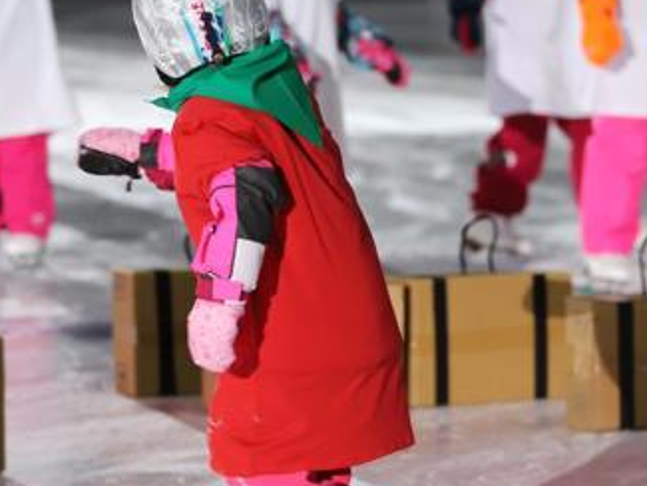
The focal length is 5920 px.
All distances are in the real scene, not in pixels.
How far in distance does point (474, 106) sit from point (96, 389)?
10.9 m

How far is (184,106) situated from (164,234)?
9.27 metres

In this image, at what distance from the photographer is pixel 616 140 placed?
16652 mm

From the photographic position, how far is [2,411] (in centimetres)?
1266

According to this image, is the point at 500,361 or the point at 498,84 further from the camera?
the point at 498,84

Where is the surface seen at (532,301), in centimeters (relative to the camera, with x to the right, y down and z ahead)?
(50, 14, 1407)

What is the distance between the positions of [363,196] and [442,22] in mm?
11821

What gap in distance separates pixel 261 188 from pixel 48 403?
4750 millimetres

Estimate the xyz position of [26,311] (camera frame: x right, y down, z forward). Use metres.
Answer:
(-0.82, 0.19, 16.40)

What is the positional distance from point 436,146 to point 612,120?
6066 millimetres

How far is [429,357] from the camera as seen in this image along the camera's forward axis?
1388 centimetres

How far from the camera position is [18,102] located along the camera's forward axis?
18.0 m

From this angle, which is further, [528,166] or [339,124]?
[528,166]

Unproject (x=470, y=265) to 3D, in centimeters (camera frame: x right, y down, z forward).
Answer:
(44, 7, 1752)

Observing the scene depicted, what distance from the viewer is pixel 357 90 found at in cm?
2631

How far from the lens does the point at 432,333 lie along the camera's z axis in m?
13.9

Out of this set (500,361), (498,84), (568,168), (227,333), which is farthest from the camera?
(568,168)

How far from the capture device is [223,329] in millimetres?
9308

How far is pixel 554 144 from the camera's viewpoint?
922 inches

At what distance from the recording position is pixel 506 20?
17.6 metres

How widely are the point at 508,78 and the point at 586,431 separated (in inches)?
170

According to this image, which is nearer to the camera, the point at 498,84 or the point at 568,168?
the point at 498,84

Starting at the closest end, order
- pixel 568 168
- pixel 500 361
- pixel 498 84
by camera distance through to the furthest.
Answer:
1. pixel 500 361
2. pixel 498 84
3. pixel 568 168
